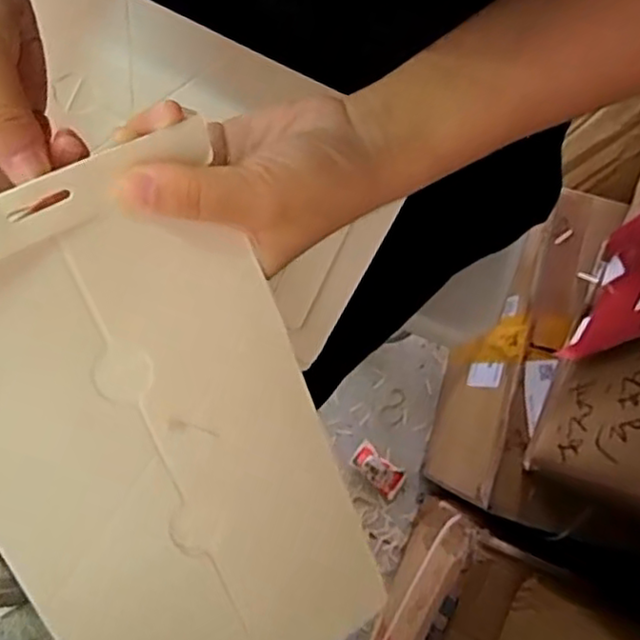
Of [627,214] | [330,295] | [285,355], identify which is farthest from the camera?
[627,214]

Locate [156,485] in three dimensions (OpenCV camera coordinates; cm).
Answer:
(-6.2, 6.2, 24.7)

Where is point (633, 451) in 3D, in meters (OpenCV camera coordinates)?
(0.216, 0.090, 0.491)

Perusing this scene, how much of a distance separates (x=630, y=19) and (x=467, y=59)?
64 mm

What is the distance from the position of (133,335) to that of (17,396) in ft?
0.144

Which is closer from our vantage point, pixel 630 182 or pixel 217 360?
pixel 217 360

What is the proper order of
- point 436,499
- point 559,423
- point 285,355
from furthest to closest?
point 436,499 > point 559,423 > point 285,355

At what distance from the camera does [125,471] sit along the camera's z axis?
0.241 meters

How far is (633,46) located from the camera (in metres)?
0.267

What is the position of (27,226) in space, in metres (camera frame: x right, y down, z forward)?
(-0.095, -0.030, 0.202)

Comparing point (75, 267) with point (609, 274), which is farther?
point (609, 274)

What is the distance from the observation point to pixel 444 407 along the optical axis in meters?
0.865

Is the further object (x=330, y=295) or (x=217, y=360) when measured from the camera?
(x=330, y=295)

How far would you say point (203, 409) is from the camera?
248 millimetres

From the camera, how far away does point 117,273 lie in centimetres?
22.5

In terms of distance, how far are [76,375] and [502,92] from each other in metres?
0.197

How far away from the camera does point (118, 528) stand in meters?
0.245

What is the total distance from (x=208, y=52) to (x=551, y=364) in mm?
468

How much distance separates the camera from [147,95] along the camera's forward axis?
1.107 feet

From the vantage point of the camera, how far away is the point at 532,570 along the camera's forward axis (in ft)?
2.106

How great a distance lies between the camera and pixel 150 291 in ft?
0.761

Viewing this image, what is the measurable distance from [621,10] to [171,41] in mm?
214

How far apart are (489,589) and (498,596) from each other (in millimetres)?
11
